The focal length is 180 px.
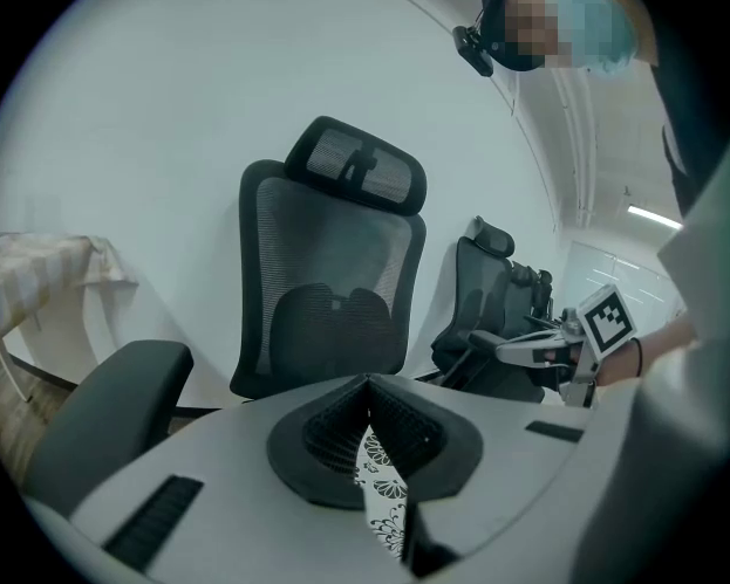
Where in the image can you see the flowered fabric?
(380,489)

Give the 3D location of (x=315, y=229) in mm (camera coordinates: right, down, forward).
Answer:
(-112, -141, 381)

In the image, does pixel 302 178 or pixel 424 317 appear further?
pixel 424 317

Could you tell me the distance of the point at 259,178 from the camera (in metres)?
0.307

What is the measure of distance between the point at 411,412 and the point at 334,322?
352 mm

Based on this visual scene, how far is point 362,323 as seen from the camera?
0.449m

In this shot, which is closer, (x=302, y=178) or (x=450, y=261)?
(x=302, y=178)

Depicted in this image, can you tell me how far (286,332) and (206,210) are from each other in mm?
372

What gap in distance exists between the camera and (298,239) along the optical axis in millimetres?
363

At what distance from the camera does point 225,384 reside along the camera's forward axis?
49.5 centimetres

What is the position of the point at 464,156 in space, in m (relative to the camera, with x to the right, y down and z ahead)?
(0.464, -0.629, 0.633)

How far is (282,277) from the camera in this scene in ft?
1.142

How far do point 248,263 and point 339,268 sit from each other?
0.196m

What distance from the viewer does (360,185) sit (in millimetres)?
403

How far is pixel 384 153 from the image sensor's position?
1.262 ft

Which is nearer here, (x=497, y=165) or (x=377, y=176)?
(x=377, y=176)

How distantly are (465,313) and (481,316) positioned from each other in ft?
0.454

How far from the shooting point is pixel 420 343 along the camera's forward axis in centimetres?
95.7

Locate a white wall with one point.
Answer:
[163,131]
